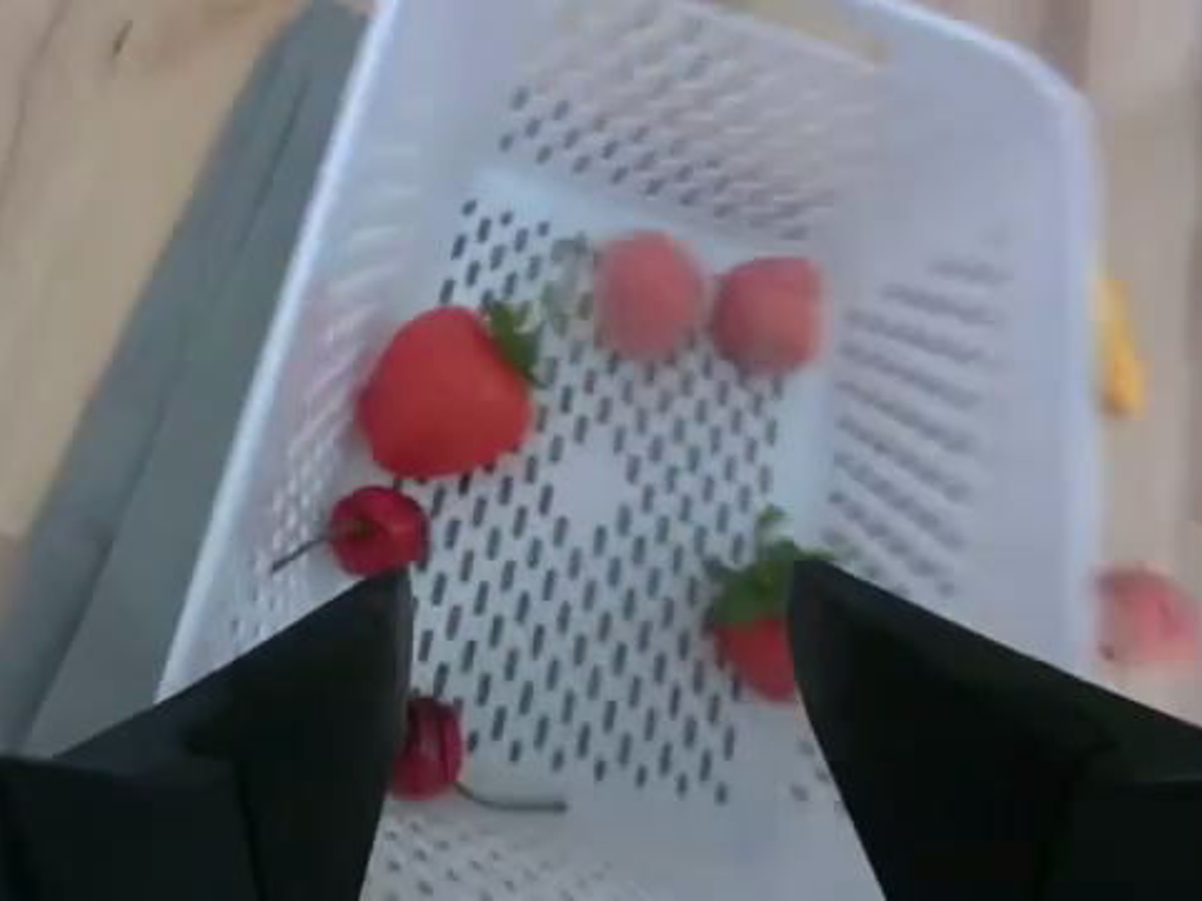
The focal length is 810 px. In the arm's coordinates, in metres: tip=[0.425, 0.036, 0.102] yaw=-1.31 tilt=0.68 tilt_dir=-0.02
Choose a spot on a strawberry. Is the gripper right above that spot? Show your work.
Strawberry: pixel (441, 396)
Spot straight below the gripper: (476, 651)
Gap right in the picture ≈ -0.014 m
Gap up in the picture ≈ 0.055 m
Picture right, in the arm's axes = (cos(yaw), sin(yaw)) = (cos(-1.31), sin(-1.31)) = (0.258, -0.966)
Picture up, in the arm's axes = (-sin(yaw), cos(yaw)) = (0.966, 0.258)
Move = gap right · picture right + gap up · picture up = -0.014 · (0.258, -0.966) + 0.055 · (0.966, 0.258) = (0.050, 0.028) m
New position = tip + move = (0.425, 0.036) + (0.050, 0.028) = (0.475, 0.064) m
Distance to move = √(0.050² + 0.028²) = 0.057 m
Lined up (within 0.02 m)? 0.057 ≥ 0.02, so no
